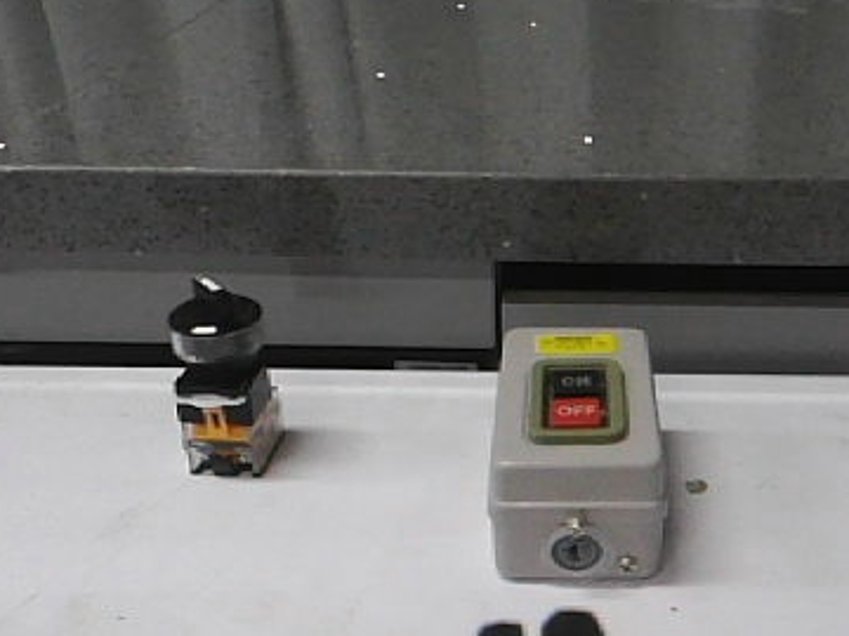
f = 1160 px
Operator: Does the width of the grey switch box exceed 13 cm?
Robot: no
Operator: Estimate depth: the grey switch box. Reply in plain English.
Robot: The camera's distance to the grey switch box comes out to 37.1 cm.
